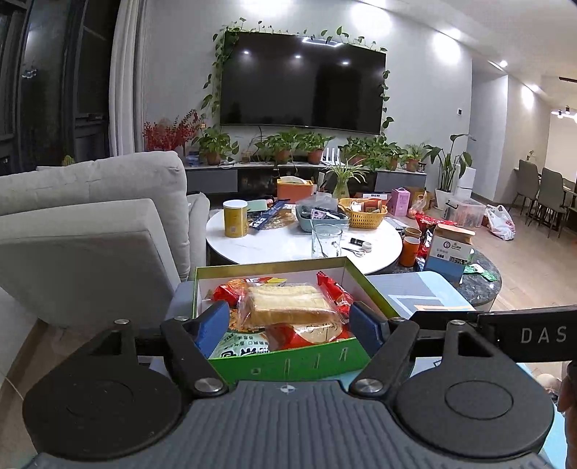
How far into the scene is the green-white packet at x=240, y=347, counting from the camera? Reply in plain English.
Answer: From the lens, the green-white packet at x=240, y=347 is about 30.2 cm away.
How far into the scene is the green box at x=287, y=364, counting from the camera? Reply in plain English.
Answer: From the lens, the green box at x=287, y=364 is about 28.9 cm away.
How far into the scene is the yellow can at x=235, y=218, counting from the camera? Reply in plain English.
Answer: From the lens, the yellow can at x=235, y=218 is about 91.3 cm away.
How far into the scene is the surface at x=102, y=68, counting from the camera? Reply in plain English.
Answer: From the lens, the surface at x=102, y=68 is about 144.8 cm away.
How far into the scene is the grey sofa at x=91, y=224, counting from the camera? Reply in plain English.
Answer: From the lens, the grey sofa at x=91, y=224 is about 36.8 cm away.
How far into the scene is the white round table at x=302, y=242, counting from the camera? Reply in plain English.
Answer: From the lens, the white round table at x=302, y=242 is about 93.2 cm away.
